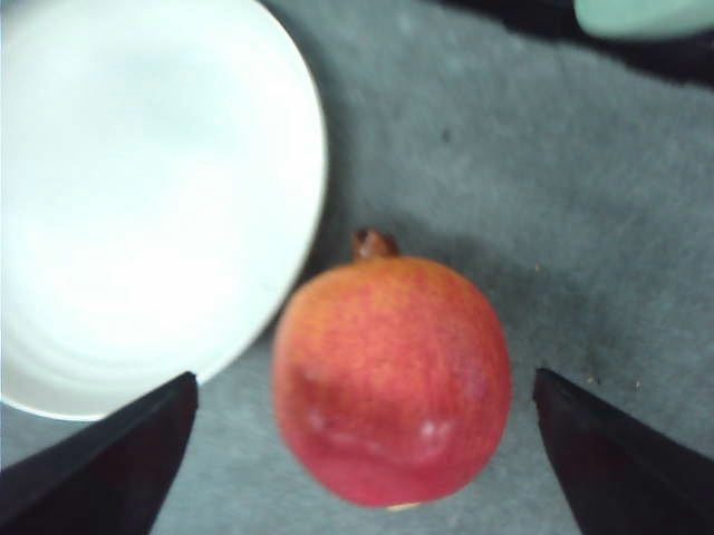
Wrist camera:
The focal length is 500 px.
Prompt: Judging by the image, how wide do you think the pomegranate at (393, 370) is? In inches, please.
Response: Roughly 3.0 in.

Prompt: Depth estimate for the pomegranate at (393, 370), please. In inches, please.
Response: Approximately 5.2 in.

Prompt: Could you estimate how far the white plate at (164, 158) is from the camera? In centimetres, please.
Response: The white plate at (164, 158) sits about 23.7 cm away.

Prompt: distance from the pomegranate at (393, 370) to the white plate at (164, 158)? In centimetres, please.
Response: It's about 16.6 cm.

